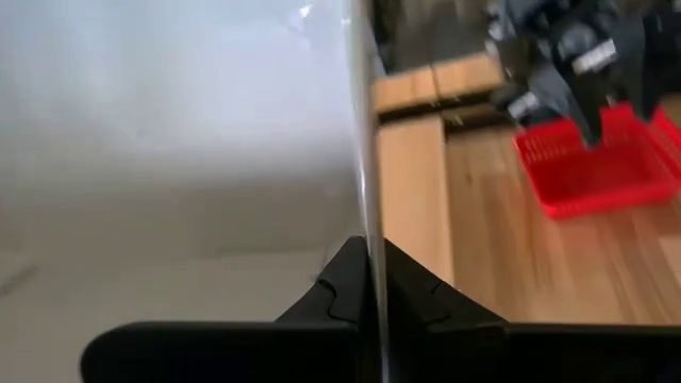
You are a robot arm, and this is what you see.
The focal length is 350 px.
1. How far is the surface at (288,142) from me, looking through this camera in cm? Reply in plain English.
From where the picture was taken, the surface at (288,142) is about 17.8 cm away.
2. From the surface at (288,142), how far is the surface at (481,286) in cm? Reply in plain English.
The 3D distance between the surface at (288,142) and the surface at (481,286) comes to 31.9 cm.
3. Say which is nearer to the lens: the surface at (198,205) or the surface at (517,314). Reply in plain English.
Looking at the surface at (198,205) and the surface at (517,314), the camera sits closer to the surface at (198,205).
4. Which has the larger depth value, the surface at (598,236) or the surface at (488,135)? Reply in plain English.
Between the surface at (598,236) and the surface at (488,135), the more distant from the lens is the surface at (488,135).
